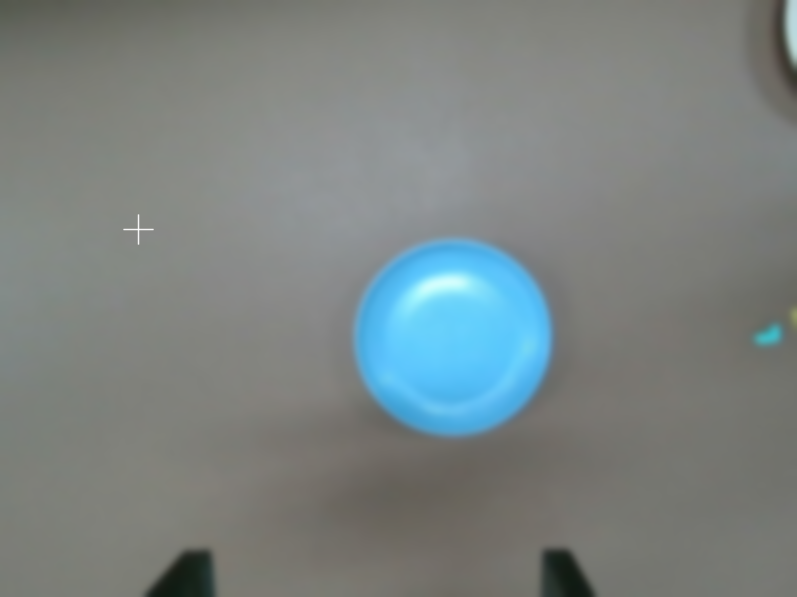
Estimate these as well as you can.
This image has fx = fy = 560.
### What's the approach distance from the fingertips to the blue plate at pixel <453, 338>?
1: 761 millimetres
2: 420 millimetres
2

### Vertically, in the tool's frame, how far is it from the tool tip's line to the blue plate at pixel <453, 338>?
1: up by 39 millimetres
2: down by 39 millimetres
1

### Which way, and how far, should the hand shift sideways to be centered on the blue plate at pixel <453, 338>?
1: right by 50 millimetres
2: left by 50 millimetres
1

